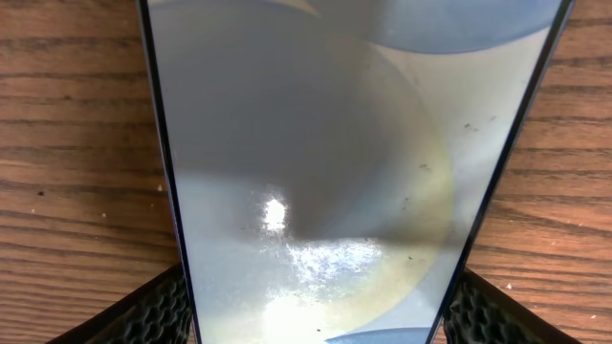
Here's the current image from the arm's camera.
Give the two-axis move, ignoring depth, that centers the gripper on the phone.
0.8 cm right, 5.7 cm up.
